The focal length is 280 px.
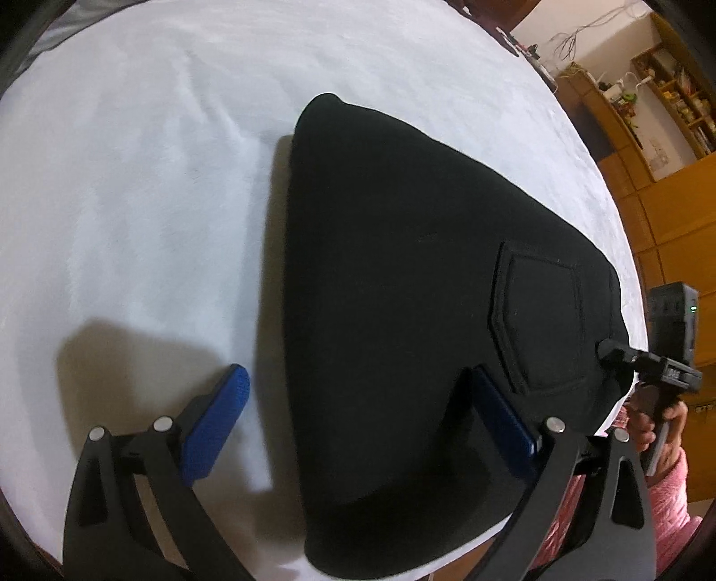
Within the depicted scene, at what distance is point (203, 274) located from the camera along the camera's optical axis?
0.106 m

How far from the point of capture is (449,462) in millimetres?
103

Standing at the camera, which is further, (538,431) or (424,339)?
(424,339)

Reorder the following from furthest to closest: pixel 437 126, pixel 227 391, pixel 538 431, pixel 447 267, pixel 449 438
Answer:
1. pixel 437 126
2. pixel 447 267
3. pixel 449 438
4. pixel 227 391
5. pixel 538 431

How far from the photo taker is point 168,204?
10.3 centimetres

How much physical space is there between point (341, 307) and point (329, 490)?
0.078 metres

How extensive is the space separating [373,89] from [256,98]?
11.0 centimetres

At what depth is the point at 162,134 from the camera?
0.347 feet

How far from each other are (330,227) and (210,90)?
5.46 inches

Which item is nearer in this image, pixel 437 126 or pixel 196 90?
pixel 196 90

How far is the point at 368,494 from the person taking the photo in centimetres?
9.0

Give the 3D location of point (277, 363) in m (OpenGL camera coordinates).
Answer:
(-0.037, -0.031, -0.115)

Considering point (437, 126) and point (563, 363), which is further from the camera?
point (437, 126)

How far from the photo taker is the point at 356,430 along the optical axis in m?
0.099

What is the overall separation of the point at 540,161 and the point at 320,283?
411 mm

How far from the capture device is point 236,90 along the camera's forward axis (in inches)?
5.32

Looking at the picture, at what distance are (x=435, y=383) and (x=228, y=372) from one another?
8.8 cm

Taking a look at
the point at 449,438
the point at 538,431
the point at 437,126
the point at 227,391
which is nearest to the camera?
the point at 538,431

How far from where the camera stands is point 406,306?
120 mm

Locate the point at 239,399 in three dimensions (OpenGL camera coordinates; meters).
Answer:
(-0.048, -0.042, -0.097)

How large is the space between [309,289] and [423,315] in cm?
5.1

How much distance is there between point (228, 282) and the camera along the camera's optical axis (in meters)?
0.112

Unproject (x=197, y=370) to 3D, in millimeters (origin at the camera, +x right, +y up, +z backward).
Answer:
(-69, -32, -99)
